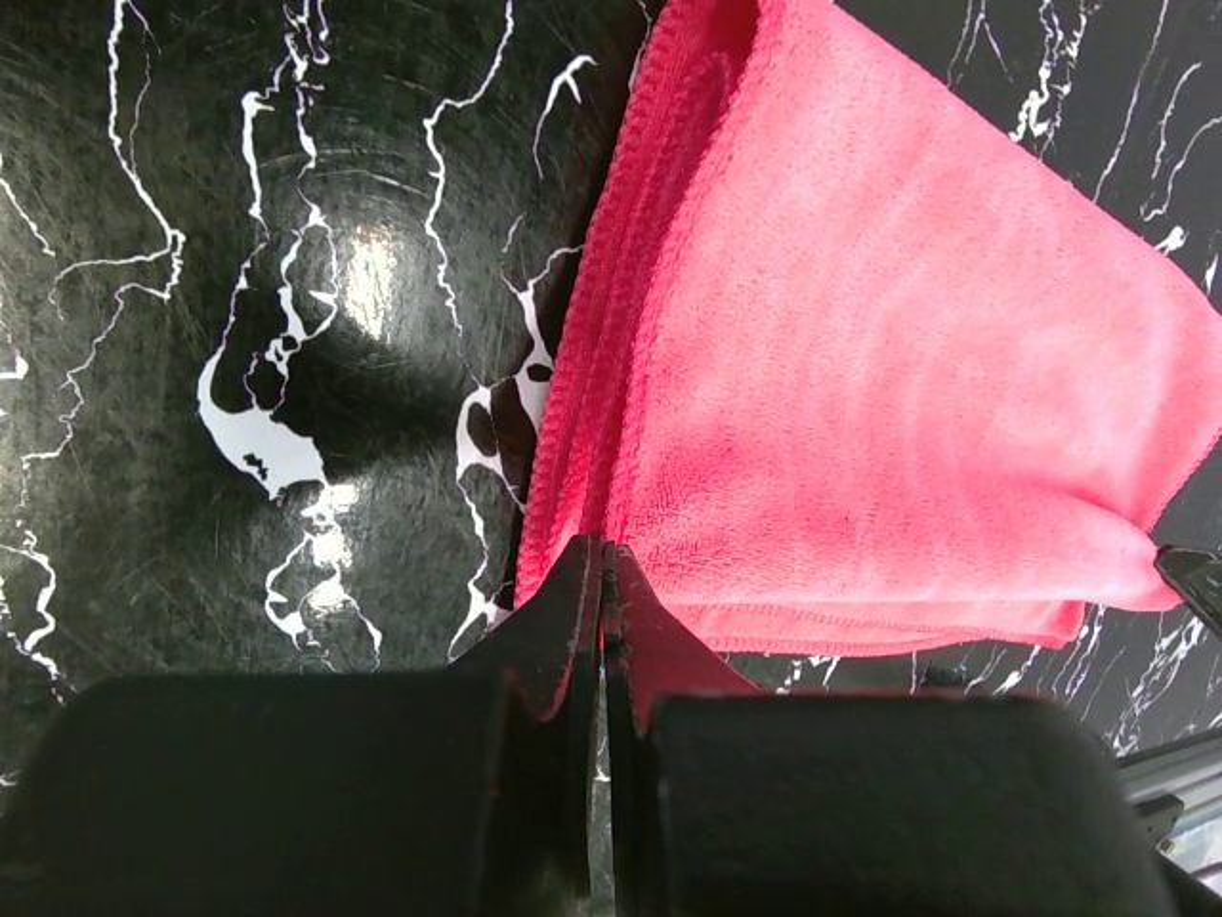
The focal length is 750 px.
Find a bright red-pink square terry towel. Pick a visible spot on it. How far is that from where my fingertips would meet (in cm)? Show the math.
Where the fingertips would meet: pixel (604, 562), depth: about 14.9 cm
Bright red-pink square terry towel: pixel (884, 400), depth: about 22.5 cm
Forward = object depth - fingertip depth = 22.5 - 14.9 = 7.6 cm
Right of the fingertips: about 8.4 cm
Down from the fingertips: about -3.9 cm
Straight-line distance = sqrt(forward^2 + right^2 + down^2) = sqrt(7.6^2 + 8.4^2 + (-3.9)^2) = 12.0 cm
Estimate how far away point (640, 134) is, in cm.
16.7
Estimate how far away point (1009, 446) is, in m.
0.262
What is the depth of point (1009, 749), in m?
0.032
